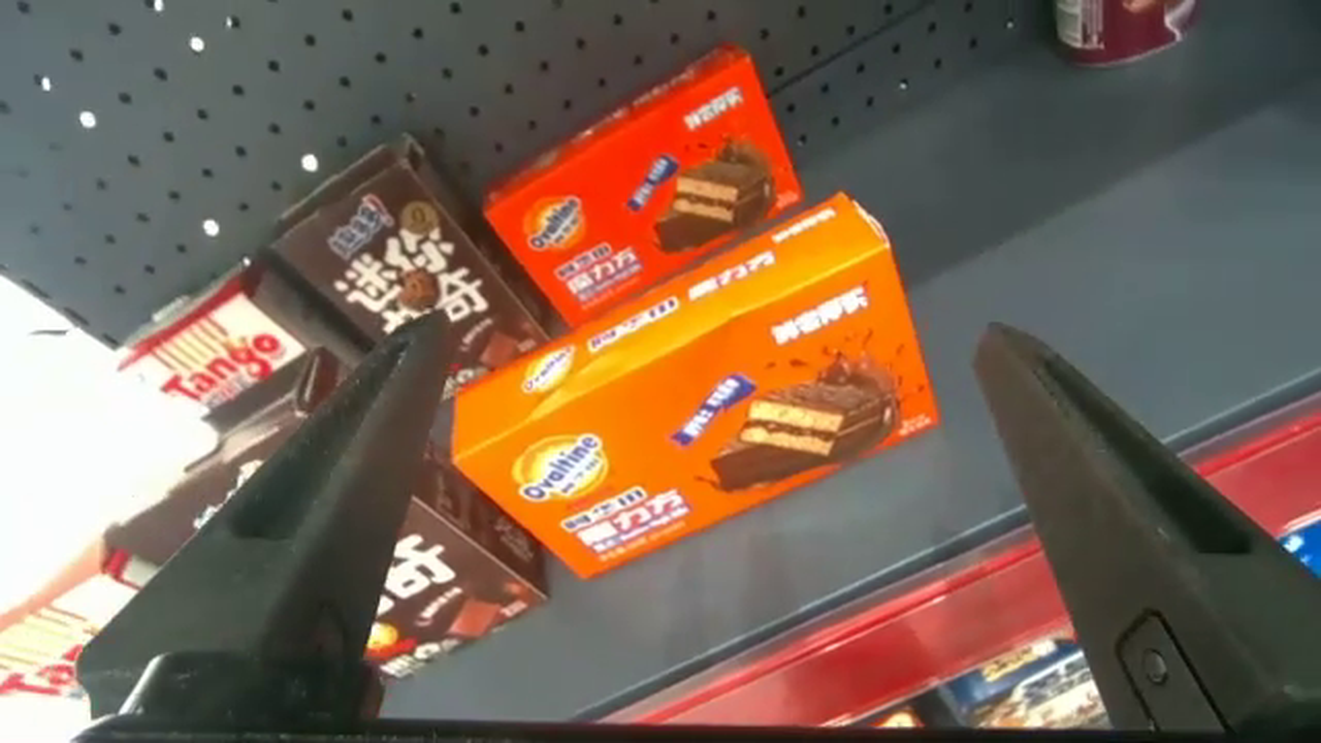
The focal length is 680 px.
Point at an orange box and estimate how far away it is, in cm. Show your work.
Position in the image: (671, 176)
Edge pixels: (520, 261), (772, 116)
Apparent size = sqrt((772 - 520)^2 + (261 - 116)^2) = 291 px
True size ≈ 17.1 cm
Distance = focal length * true size / apparent size = 680 * 17.1 / 291 = 40.0 cm
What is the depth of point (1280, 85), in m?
0.321
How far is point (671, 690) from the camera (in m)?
0.256
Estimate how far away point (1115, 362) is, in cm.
26.8
